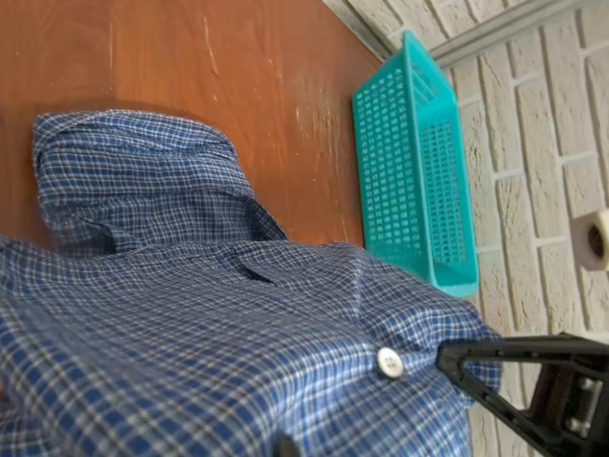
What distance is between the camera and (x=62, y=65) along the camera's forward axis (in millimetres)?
229

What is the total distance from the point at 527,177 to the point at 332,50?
16.12 inches

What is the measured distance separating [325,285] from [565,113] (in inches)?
25.89

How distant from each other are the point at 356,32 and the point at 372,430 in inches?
26.25

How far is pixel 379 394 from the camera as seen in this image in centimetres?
13.5

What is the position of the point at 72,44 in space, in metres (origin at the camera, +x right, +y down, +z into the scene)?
(-0.169, -0.124, 0.238)

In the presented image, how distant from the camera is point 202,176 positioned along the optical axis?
0.952 ft

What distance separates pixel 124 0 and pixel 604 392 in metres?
0.407

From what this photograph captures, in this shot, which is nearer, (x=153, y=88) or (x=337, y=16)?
(x=153, y=88)

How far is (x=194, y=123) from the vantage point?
0.298 meters

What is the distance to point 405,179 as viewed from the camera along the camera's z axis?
1.635ft

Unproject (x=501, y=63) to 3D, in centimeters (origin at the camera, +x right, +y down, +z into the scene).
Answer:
(36.6, -28.9, 72.9)

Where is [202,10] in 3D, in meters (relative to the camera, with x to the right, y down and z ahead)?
(-0.106, -0.204, 0.350)

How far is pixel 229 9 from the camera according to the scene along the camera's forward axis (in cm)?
38.3

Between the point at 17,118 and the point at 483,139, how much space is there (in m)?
0.751

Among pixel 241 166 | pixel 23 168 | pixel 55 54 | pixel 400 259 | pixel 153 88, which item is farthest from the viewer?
pixel 400 259

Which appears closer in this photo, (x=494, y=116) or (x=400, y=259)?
(x=400, y=259)

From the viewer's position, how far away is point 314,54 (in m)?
0.518

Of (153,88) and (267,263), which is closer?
(267,263)

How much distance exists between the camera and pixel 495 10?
68.5 cm

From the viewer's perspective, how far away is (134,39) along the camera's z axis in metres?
0.280

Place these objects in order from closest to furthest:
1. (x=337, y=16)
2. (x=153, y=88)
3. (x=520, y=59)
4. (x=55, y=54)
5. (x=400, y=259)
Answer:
(x=55, y=54) < (x=153, y=88) < (x=400, y=259) < (x=337, y=16) < (x=520, y=59)

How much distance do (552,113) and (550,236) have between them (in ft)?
0.665
